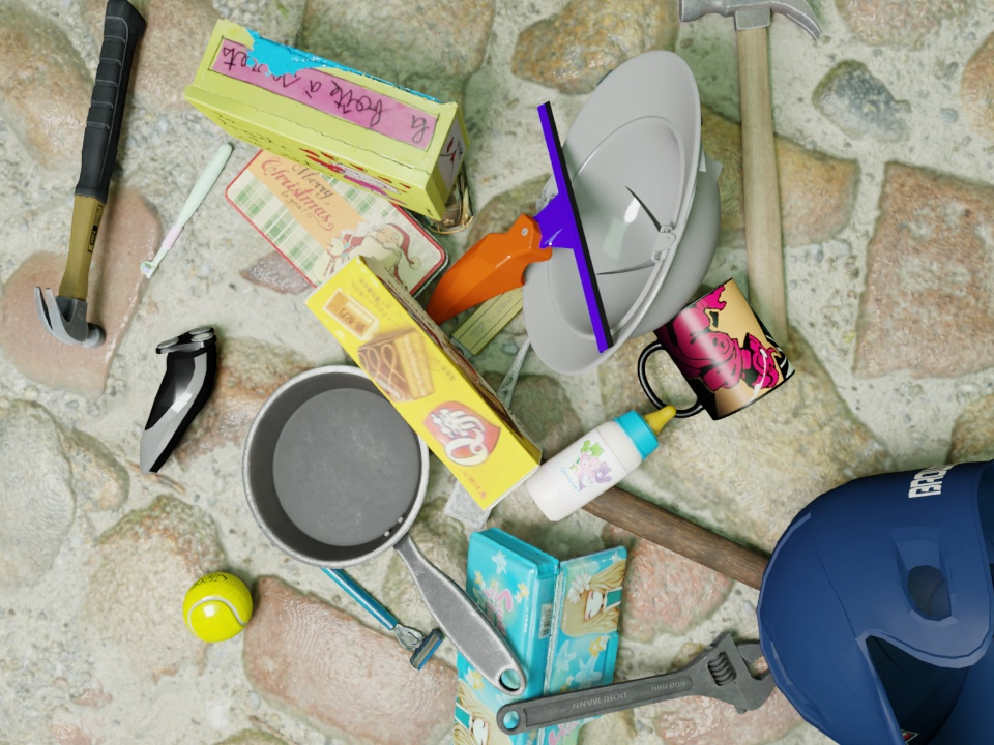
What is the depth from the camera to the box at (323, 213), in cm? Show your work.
Edges: (229, 183), (434, 278)
True size parallel to the image plane ~ 21.5 cm
Size in pixels = sqrt((434 - 229)**2 + (278 - 183)**2) = 226 px
Focal length ~ 950 px
Depth = focal length * true size / size in pixels = 950 * 21.5 / 226 = 90.4 cm
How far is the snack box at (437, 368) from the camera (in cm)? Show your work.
Edges: (335, 272), (518, 486)
True size parallel to the image plane ~ 24.2 cm
Size in pixels = sqrt((518 - 335)**2 + (486 - 272)**2) = 282 px
Depth = focal length * true size / size in pixels = 950 * 24.2 / 282 = 81.5 cm
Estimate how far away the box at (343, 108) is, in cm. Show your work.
Edges: (200, 63), (462, 169)
True size parallel to the image plane ~ 24.2 cm
Size in pixels = sqrt((462 - 200)**2 + (169 - 63)**2) = 283 px
Depth = focal length * true size / size in pixels = 950 * 24.2 / 283 = 81.2 cm
